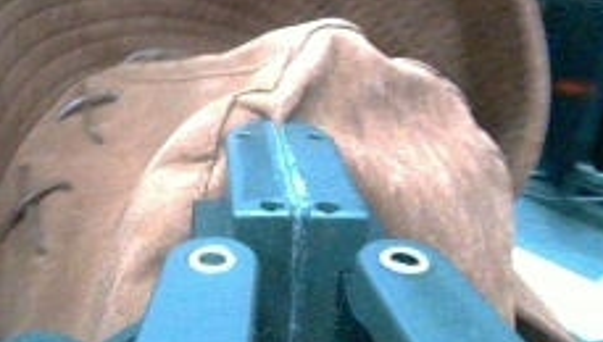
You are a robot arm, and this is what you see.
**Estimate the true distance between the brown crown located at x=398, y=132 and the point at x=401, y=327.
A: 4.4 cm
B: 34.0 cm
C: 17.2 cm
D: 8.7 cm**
D

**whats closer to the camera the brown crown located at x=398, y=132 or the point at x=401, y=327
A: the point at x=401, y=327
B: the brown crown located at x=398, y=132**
A

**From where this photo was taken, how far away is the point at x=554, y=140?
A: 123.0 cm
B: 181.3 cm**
B

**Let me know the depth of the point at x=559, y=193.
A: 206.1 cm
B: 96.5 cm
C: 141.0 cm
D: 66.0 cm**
A

